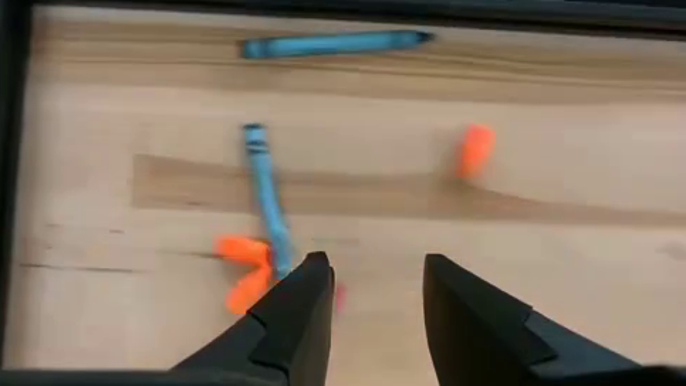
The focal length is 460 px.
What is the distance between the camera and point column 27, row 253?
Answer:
That's 202mm.
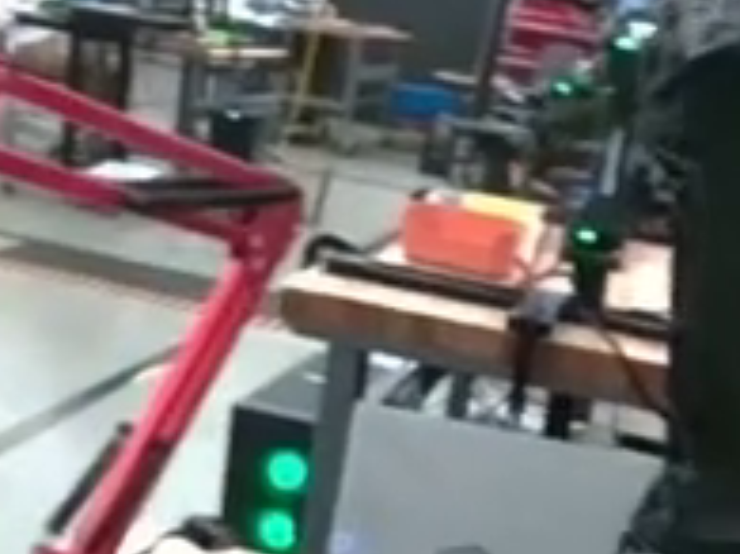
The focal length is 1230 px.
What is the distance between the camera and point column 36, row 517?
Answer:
That's 2946mm.
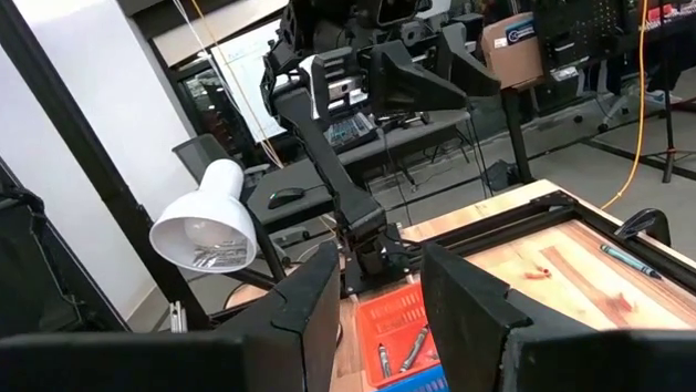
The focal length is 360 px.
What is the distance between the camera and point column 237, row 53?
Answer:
That's 2878mm.
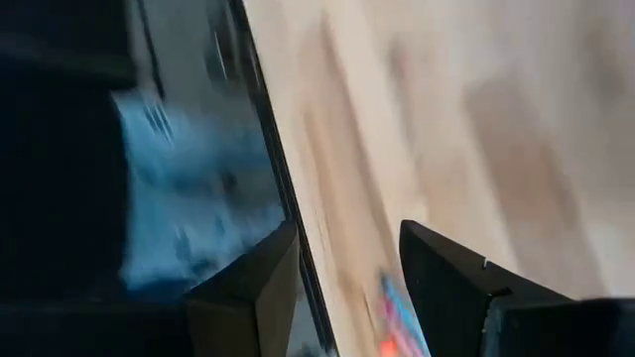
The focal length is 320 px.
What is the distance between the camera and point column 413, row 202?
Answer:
That's 270mm.
